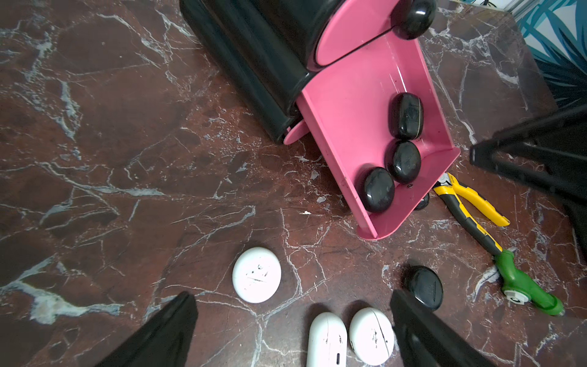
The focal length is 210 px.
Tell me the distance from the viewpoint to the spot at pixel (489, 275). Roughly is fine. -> 301 millimetres
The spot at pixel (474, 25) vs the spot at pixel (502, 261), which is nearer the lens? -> The spot at pixel (502, 261)
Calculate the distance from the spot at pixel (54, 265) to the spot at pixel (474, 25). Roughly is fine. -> 803 millimetres
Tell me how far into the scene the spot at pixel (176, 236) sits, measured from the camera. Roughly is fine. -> 215 millimetres
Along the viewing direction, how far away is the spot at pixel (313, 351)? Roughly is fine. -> 202 millimetres
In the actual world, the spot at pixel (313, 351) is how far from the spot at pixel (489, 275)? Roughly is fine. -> 287 millimetres
